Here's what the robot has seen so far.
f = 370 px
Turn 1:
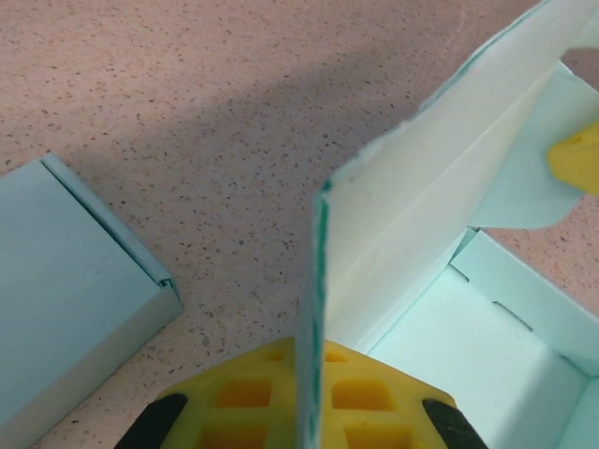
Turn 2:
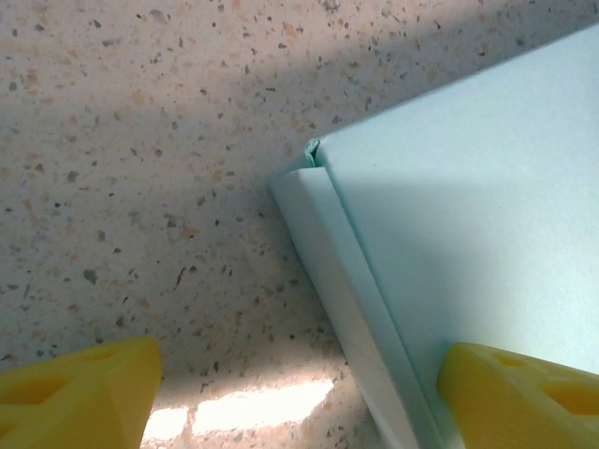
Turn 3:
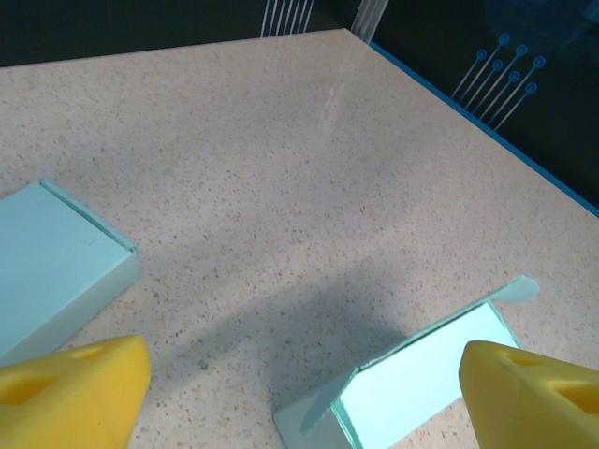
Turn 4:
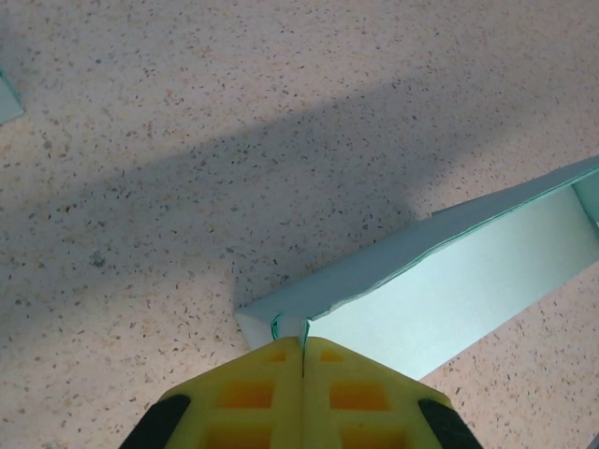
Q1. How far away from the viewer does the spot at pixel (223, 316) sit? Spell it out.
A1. Twenty-one centimetres

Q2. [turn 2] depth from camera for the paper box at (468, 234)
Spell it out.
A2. Nine centimetres

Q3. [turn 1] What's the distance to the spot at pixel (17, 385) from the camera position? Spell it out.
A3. Fourteen centimetres

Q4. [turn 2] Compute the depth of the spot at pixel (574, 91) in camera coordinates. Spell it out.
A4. Ten centimetres

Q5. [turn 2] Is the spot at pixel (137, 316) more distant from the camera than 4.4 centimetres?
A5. Yes

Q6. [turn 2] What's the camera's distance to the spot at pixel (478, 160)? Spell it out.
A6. Nine centimetres

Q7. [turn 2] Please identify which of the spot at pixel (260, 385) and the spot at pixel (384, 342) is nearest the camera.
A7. The spot at pixel (384, 342)

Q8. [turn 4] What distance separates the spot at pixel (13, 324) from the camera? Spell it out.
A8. Eighteen centimetres

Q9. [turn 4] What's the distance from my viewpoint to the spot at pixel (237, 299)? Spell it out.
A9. Twenty-two centimetres

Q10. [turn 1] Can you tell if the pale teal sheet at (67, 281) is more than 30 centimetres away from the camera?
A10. No

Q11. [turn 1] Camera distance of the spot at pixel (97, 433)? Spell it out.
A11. Seventeen centimetres

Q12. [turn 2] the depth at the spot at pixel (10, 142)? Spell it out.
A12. Ten centimetres

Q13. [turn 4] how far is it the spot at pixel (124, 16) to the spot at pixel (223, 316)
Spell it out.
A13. Twenty-one centimetres

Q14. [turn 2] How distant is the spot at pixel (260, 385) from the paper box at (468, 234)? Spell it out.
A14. Eight centimetres

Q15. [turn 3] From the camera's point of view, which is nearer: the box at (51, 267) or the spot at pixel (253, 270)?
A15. The box at (51, 267)

